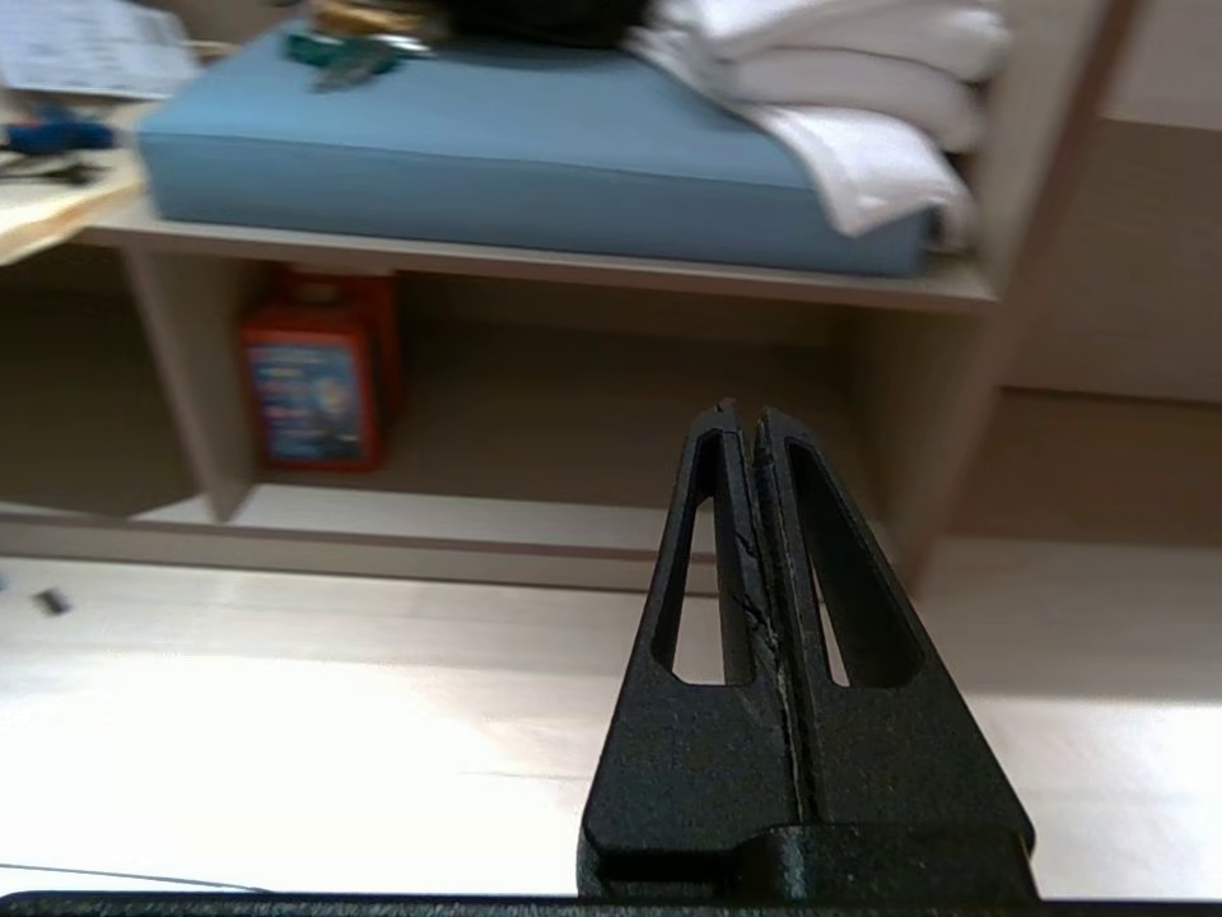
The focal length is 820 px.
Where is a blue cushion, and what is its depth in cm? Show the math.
Pixel: (514, 144)
Edge pixels: (149, 116), (801, 167)
Size in pixels = √((801 - 149)² + (167 - 116)²) = 654 px
Physical size ≈ 56.7 cm
Distance from the camera = focal length × physical size / size in pixels = 820 × 56.7 / 654 = 71.1 cm
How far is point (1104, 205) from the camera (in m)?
1.24
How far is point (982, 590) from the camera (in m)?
1.06
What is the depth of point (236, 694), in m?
0.83
